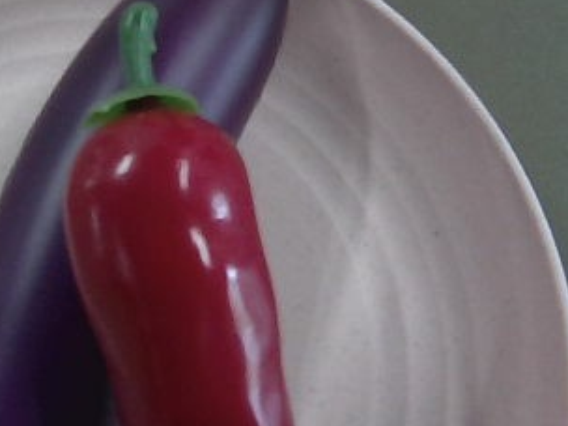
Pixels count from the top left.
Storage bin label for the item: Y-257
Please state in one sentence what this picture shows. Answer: The picture shows a glossy red pepper with a green stem and a purple eggplant resting on a pale, round-edged plate.
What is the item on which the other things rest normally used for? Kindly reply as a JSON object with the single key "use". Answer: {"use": "holding or serving food"}
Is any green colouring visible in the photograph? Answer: Yes, there is.
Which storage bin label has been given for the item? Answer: The storage bin label given is Y-257.
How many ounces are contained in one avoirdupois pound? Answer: Sixteen ounces.
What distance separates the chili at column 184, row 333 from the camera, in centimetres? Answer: 13.0 centimeters.
